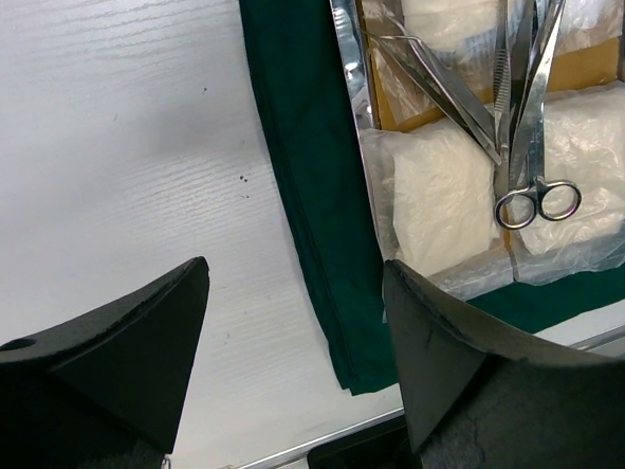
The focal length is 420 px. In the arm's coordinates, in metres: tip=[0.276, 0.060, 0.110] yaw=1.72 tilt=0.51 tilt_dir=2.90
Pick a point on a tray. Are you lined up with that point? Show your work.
Tray: pixel (347, 67)
Going straight down, the gripper lands at: (268, 181)
Error right in the picture ≈ 0.040 m
Error up in the picture ≈ 0.063 m
Picture right, in the arm's axes = (cos(yaw), sin(yaw)) = (cos(1.72), sin(1.72)) = (-0.149, 0.989)
Picture up, in the arm's axes = (-sin(yaw), cos(yaw)) = (-0.989, -0.149)
Move = error right × picture right + error up × picture up = 0.040 × (-0.149, 0.989) + 0.063 × (-0.989, -0.149) = (-0.068, 0.030) m
Target = tip + move = (0.276, 0.060) + (-0.068, 0.030) = (0.208, 0.090) m
Length of the move = √((-0.068)² + 0.030²) = 0.074 m
Lined up (within 0.02 m)? 0.074 ≥ 0.02, so no
